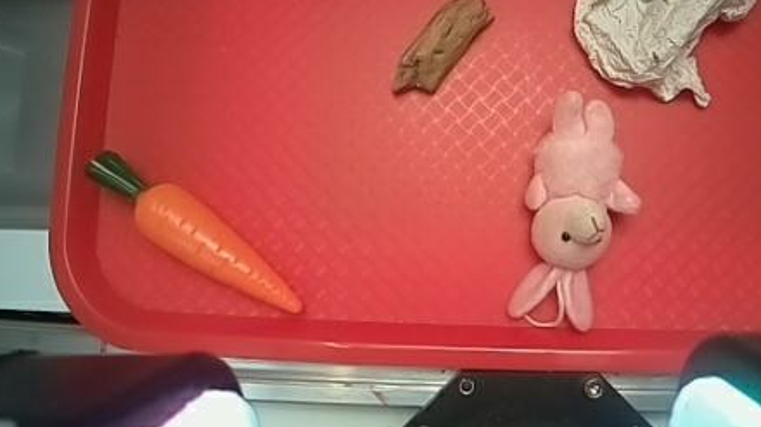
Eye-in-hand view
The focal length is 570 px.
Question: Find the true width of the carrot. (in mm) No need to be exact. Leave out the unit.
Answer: 27

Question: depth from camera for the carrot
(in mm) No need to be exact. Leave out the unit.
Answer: 267

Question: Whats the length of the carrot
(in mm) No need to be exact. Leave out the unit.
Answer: 123

